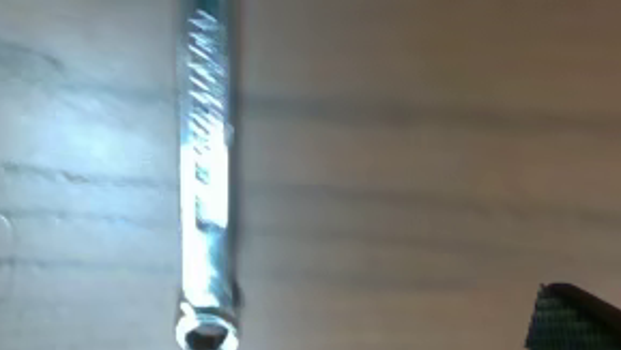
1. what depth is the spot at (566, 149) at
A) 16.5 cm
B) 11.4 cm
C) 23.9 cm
A
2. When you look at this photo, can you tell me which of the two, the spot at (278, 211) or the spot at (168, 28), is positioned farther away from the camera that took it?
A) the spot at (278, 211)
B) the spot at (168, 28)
A
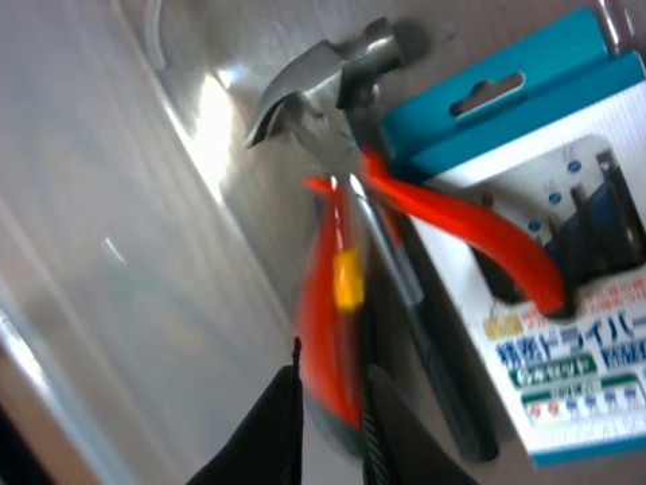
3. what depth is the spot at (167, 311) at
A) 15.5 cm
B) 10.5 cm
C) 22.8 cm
C
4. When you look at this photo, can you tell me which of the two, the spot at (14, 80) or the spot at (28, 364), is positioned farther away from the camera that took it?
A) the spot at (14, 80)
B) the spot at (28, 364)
B
